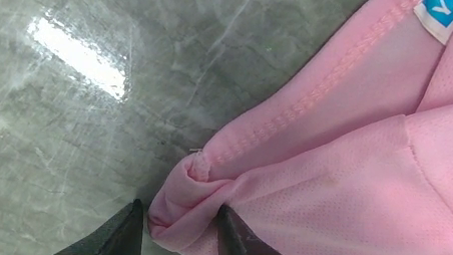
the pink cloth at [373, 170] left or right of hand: right
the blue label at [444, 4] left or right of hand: right
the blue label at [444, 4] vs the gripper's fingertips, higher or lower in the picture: higher
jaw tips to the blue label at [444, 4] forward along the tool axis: 0.031 meters
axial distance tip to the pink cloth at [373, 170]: 0.007 meters
